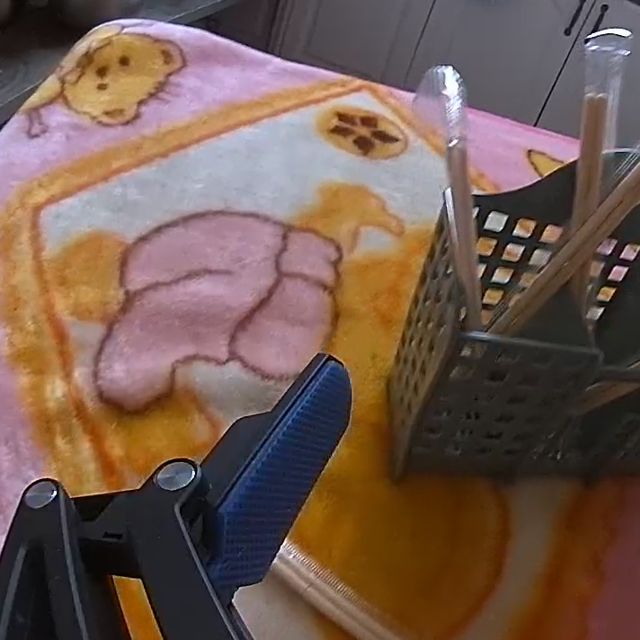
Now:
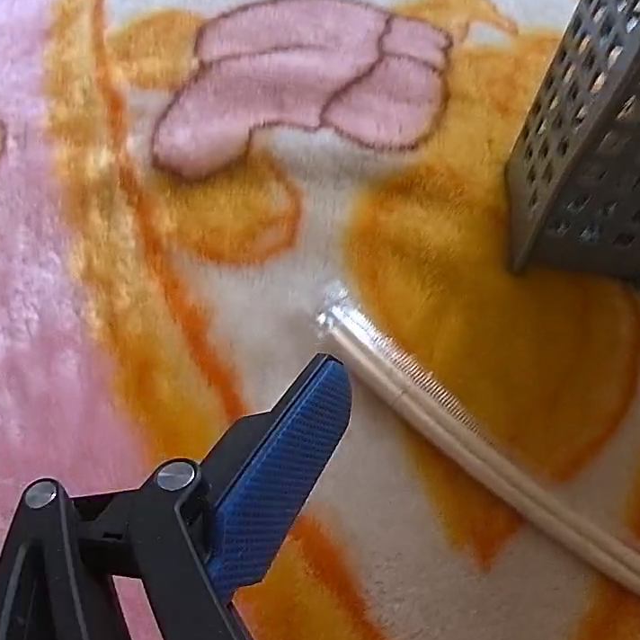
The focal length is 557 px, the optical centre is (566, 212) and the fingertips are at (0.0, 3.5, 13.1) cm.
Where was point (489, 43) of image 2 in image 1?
[376, 250]
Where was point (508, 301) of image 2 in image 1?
[390, 506]
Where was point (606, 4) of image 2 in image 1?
[437, 275]
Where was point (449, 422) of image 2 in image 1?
[346, 607]
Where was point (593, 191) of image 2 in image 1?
[446, 422]
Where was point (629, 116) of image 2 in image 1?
[459, 375]
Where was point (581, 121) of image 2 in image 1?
[425, 372]
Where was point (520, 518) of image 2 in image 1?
out of view
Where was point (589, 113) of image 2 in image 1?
[429, 368]
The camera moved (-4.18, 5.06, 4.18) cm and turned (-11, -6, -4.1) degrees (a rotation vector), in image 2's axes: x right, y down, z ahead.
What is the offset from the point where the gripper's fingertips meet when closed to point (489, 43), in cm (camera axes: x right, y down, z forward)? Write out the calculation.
Same point in image 1: (376, 250)
Lens distortion: too large to triangulate
Depth ≈ 32.8 cm
Right of the camera ≈ -4.7 cm
Down from the camera ≈ -10.3 cm
Offset = (right, down, depth) - fingertips = (-4.7, -10.3, 32.8) - (0.0, 3.5, 13.1) = (-4.7, -13.8, 19.7) cm
Between the fingers? no
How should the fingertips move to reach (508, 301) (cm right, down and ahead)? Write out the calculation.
Same point in image 1: (390, 506)
Lens distortion: too large to triangulate
Depth ≈ 20.5 cm
Right of the camera = (x - centre x) · depth / focal length = (508 - 566) · 20.5 / 557 = -2.1 cm
Down from the camera = (y - centre y) · depth / focal length = (301 - 212) · 20.5 / 557 = 3.3 cm
Offset = (right, down, depth) - fingertips = (-2.1, 3.3, 20.5) - (0.0, 3.5, 13.1) = (-2.1, -0.2, 7.4) cm
Between the fingers? no
